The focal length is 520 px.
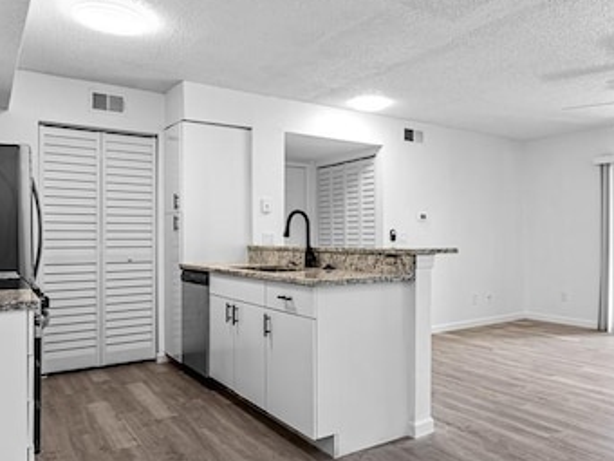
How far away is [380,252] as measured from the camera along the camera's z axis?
2862 millimetres

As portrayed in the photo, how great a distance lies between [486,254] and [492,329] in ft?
3.21

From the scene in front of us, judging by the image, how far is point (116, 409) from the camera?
335 cm

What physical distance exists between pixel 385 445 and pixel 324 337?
27.7 inches

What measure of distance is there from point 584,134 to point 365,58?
363 cm

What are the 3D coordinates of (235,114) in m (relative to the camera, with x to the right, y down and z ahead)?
(-0.60, -1.00, 4.62)

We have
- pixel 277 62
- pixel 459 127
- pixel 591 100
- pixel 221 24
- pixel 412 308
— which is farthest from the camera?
pixel 459 127

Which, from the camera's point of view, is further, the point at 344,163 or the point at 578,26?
the point at 344,163

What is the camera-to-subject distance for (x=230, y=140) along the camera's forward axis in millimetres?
4591

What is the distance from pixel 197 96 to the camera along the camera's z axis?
14.5 feet

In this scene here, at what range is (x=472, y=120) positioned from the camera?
5.62 metres

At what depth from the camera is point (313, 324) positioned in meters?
2.49

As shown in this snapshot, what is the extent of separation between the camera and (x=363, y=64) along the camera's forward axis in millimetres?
3887

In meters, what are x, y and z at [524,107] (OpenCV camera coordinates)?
(2.19, -1.22, 4.99)

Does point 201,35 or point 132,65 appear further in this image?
point 132,65

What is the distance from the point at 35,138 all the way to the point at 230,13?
208cm

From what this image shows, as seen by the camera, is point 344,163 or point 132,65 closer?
point 132,65

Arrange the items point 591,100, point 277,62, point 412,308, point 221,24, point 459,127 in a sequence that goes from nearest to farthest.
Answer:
point 412,308 → point 221,24 → point 277,62 → point 591,100 → point 459,127

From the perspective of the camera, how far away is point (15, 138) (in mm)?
4169

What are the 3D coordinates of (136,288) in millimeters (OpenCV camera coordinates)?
(-1435, 502, 4595)

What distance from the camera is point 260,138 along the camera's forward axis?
4730 millimetres

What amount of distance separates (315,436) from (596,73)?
345 cm

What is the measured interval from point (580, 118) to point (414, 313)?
390 centimetres
